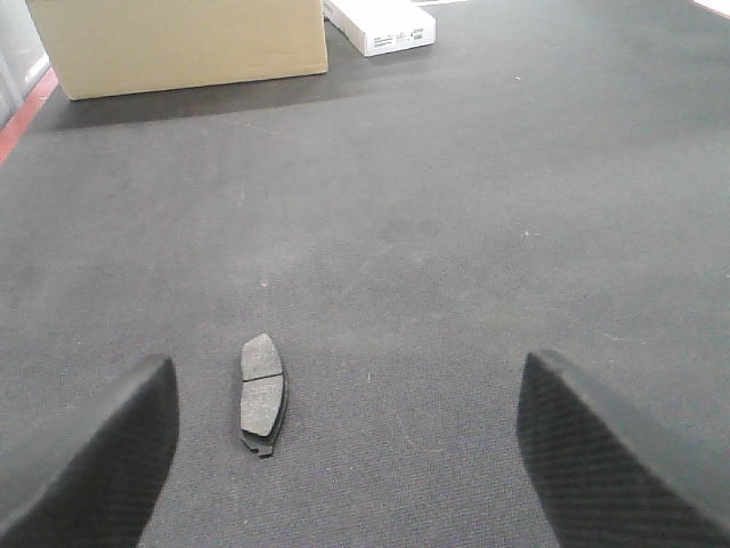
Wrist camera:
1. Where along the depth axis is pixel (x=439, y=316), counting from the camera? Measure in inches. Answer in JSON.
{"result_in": 19.8}
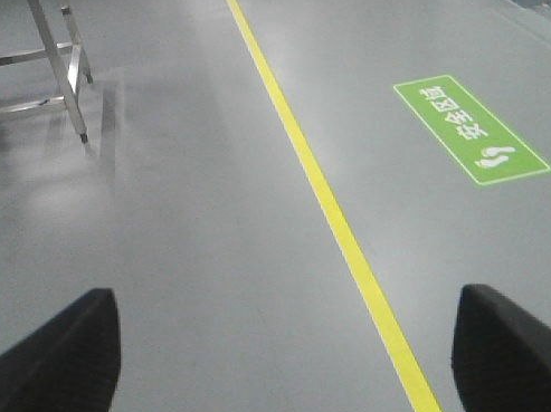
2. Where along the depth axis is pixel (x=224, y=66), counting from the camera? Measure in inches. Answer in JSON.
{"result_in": 104.1}
